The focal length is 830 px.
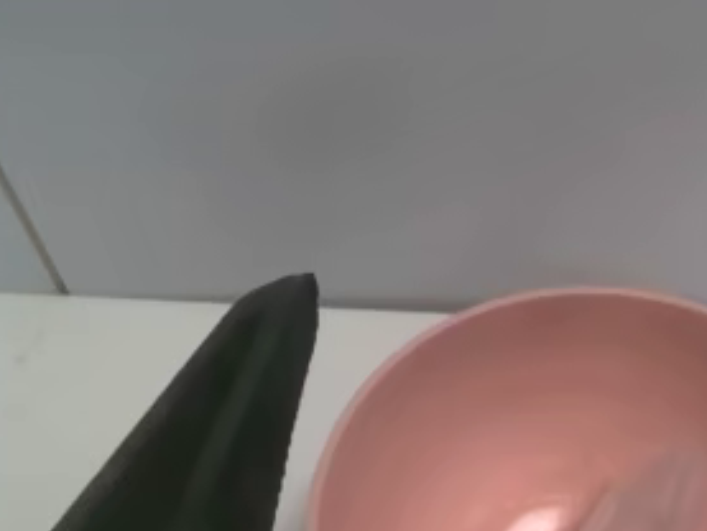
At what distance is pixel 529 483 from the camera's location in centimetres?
24.8

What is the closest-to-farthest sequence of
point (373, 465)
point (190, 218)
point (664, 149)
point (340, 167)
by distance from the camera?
point (373, 465) → point (664, 149) → point (340, 167) → point (190, 218)

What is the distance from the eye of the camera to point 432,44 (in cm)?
25.6

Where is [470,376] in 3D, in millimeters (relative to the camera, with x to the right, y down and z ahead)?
(35, 32, 240)

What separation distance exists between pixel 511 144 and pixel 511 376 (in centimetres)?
8.1

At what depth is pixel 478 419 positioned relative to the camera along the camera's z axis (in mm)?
245

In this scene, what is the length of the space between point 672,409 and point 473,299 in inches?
4.18

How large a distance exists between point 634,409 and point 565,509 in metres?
0.038

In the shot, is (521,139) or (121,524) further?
(521,139)

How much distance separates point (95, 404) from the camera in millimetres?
325

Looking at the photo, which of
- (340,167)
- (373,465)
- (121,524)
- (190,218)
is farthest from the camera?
(190,218)

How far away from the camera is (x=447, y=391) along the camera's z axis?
237mm

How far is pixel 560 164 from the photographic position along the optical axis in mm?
279

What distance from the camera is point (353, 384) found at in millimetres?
317

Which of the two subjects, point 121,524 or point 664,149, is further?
point 664,149

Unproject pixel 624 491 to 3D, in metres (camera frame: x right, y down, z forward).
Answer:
(0.084, 0.070, 0.244)

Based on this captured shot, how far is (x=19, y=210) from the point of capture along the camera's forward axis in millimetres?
334

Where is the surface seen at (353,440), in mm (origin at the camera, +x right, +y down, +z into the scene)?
(0, 45, 213)

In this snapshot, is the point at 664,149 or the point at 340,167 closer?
the point at 664,149

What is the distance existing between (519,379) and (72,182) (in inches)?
6.93

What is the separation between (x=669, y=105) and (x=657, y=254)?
6.7cm

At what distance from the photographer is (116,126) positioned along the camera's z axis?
0.297 metres

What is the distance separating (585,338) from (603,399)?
0.023 m
